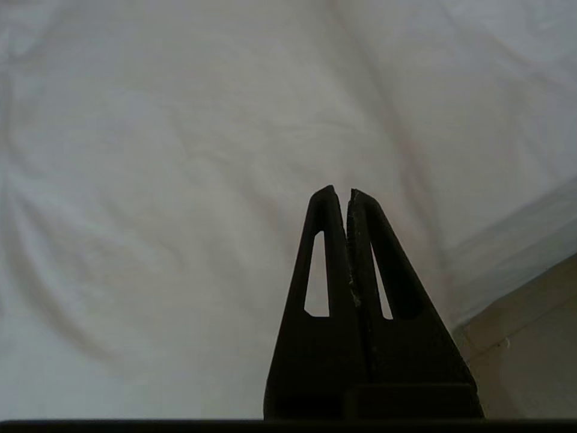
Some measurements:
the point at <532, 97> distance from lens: 0.284 meters
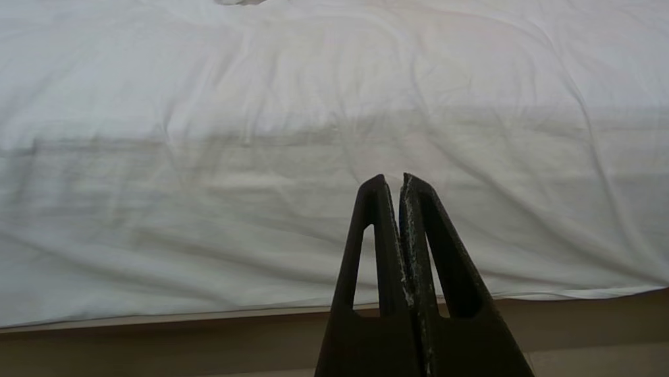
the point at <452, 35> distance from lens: 0.404 meters
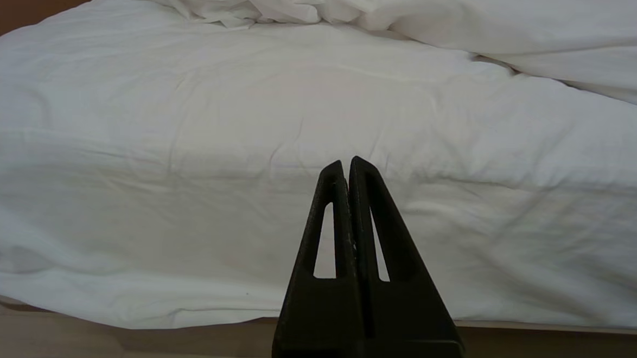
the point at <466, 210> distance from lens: 0.390 meters
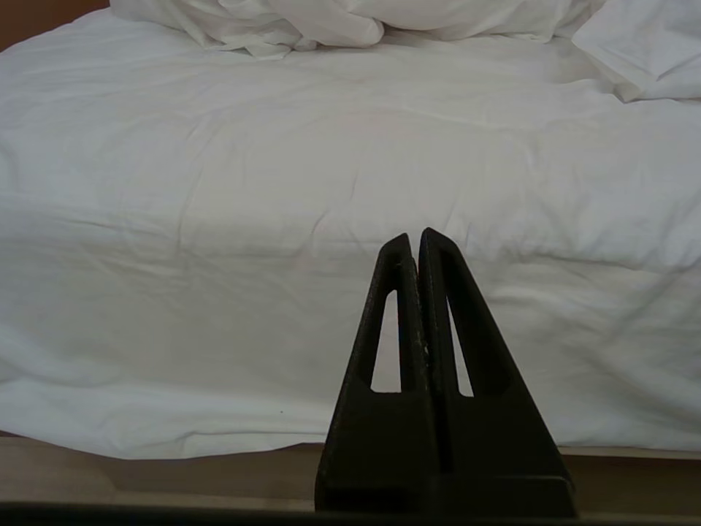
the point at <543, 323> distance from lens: 0.399 meters
